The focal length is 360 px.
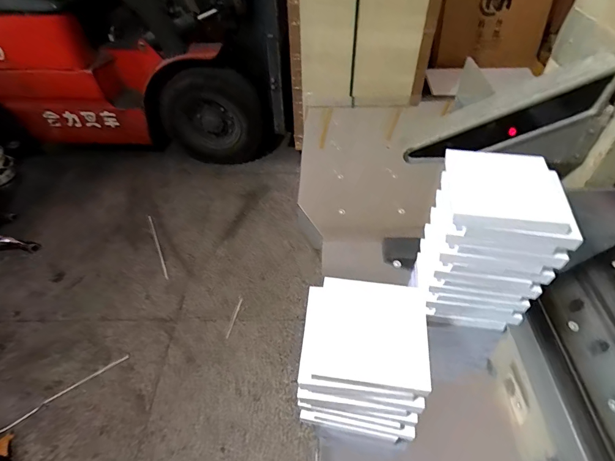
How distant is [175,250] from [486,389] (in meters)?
1.73

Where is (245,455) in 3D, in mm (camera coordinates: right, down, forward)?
(-219, 789, 1297)

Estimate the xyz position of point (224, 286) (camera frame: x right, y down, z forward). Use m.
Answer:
(-0.409, 0.274, 1.796)

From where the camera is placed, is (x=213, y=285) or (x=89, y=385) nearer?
(x=89, y=385)

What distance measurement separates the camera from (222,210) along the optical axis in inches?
80.76

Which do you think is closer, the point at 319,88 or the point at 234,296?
the point at 234,296

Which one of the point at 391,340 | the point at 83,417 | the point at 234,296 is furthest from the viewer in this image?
the point at 234,296

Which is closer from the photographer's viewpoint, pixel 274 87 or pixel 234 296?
pixel 234 296

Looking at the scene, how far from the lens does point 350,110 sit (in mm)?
2089

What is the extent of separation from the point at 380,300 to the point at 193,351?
121.2 centimetres

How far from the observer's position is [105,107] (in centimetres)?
206.5

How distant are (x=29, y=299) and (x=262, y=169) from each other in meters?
1.41

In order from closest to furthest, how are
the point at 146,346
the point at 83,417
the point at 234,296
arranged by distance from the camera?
1. the point at 83,417
2. the point at 146,346
3. the point at 234,296

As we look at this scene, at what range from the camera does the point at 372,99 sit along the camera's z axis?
2042mm

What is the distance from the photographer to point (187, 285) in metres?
1.81

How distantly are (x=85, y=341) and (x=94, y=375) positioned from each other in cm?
16.7

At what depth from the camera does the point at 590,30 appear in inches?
28.06

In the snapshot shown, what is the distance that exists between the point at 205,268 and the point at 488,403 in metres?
1.34

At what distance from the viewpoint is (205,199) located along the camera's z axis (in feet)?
6.72

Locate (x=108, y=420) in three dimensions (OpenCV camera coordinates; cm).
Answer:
(-72.8, 69.5, 134.8)

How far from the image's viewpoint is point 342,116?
211.7 centimetres

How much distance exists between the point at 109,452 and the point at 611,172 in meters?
1.67

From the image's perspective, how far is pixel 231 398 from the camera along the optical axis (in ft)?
4.64
